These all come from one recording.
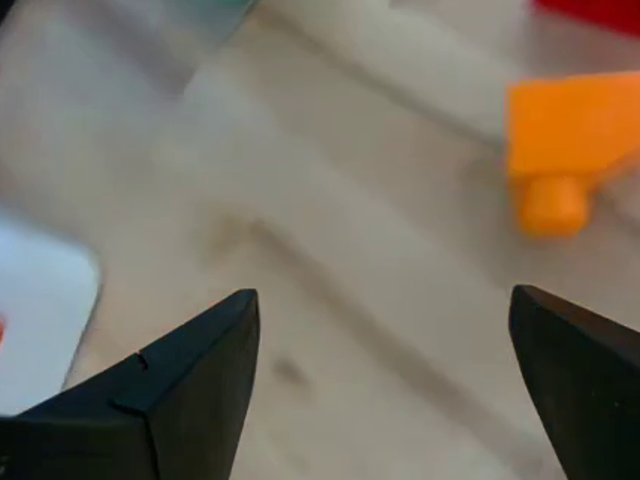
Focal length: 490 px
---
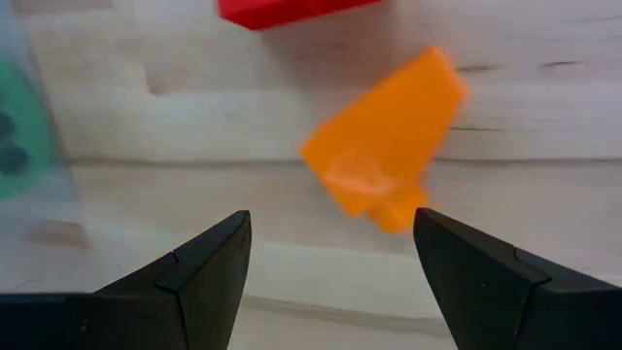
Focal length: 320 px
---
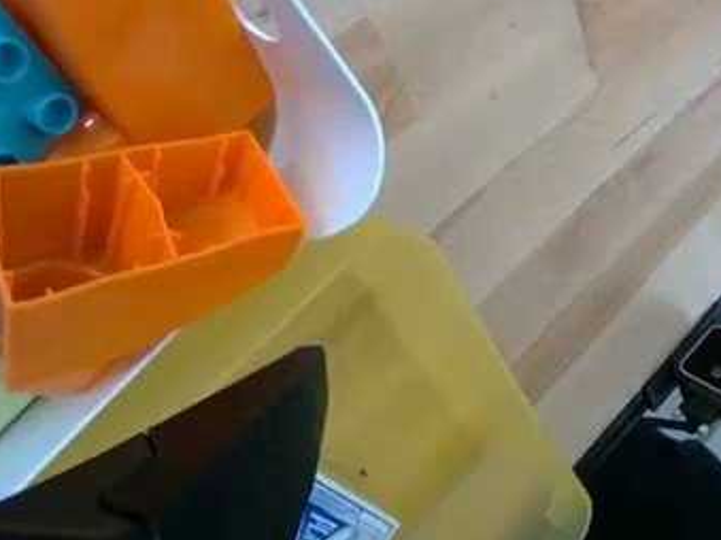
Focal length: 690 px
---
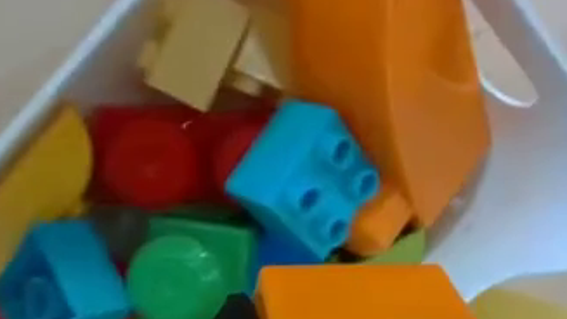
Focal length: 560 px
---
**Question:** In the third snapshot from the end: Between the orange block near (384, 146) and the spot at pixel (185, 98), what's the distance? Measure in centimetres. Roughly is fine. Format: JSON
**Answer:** {"estimate_cm": 11}

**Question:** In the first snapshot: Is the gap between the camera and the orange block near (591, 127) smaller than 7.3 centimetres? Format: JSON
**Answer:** {"estimate": false}

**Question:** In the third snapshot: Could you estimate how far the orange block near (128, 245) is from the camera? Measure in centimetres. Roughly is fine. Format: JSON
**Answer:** {"estimate_cm": 17}

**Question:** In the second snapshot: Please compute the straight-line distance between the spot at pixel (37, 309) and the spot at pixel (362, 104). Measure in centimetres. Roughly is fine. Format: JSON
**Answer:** {"estimate_cm": 10}

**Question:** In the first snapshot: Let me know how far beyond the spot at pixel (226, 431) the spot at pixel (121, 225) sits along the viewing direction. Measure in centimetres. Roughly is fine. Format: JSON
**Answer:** {"estimate_cm": 22}

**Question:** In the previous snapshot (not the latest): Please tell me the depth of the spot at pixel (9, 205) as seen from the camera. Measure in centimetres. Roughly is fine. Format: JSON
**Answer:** {"estimate_cm": 15}

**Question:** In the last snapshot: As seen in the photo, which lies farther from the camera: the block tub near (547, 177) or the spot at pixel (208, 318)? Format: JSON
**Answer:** {"estimate": "block tub near (547, 177)"}

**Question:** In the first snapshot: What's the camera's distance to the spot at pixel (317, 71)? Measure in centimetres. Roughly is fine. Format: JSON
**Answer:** {"estimate_cm": 26}

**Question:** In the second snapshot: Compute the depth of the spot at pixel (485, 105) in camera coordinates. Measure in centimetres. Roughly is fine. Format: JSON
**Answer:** {"estimate_cm": 13}

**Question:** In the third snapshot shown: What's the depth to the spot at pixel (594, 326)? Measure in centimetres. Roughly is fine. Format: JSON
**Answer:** {"estimate_cm": 36}

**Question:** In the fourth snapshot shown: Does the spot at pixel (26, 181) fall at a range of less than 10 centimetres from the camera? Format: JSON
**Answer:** {"estimate": false}

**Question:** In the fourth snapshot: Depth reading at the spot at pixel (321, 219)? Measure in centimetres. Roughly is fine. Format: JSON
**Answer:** {"estimate_cm": 16}

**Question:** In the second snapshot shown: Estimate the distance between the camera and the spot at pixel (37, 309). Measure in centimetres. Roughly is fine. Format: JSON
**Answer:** {"estimate_cm": 3}

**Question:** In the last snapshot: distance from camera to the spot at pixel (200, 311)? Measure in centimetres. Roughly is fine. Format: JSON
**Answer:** {"estimate_cm": 15}

